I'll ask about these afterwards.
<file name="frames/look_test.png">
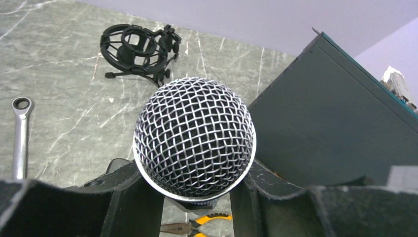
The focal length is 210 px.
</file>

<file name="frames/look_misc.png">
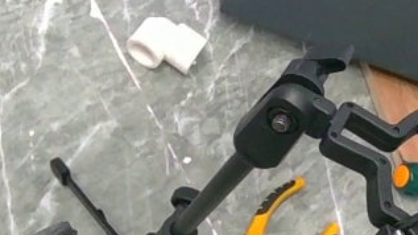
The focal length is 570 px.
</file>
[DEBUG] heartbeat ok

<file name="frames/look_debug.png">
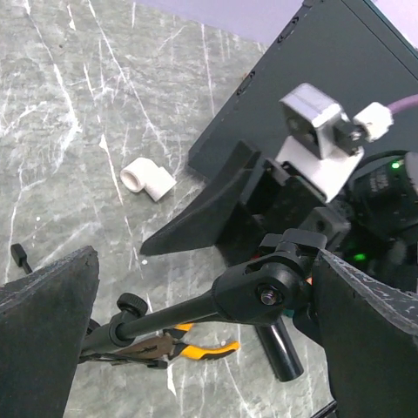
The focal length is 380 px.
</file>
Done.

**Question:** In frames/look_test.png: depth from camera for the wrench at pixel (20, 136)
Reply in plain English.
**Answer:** Roughly 15.6 inches.

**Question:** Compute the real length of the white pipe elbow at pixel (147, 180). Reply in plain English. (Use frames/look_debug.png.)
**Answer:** It measures roughly 2.4 inches.

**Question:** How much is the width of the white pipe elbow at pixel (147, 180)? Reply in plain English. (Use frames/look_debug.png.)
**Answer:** Around 1.6 inches across.

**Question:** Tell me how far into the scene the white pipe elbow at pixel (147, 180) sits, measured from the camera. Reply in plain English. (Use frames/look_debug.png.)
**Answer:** About 18.6 inches.

